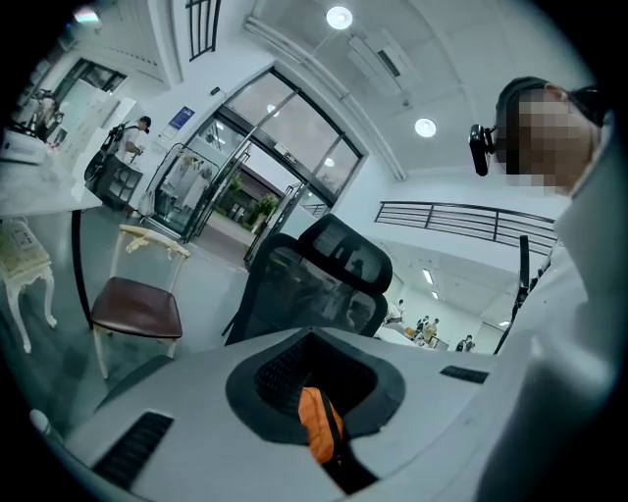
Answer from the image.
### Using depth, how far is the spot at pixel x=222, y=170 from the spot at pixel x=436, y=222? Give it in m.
About 4.64 meters.

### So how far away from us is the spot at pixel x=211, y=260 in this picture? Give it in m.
About 2.42 meters.

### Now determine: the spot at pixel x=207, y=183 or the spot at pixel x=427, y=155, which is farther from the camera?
The spot at pixel x=427, y=155.

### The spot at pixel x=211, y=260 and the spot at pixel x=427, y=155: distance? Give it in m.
About 5.76 meters.

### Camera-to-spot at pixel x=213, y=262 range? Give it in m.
About 2.42 meters.

